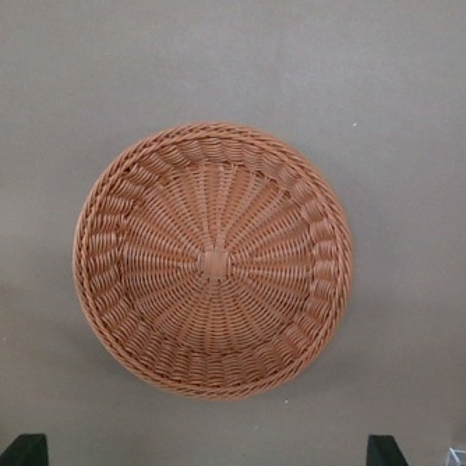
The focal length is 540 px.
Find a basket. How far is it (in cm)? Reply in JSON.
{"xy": [212, 265], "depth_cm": 60.7}
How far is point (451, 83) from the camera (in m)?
0.565
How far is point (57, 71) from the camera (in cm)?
58.6
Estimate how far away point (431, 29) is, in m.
0.556
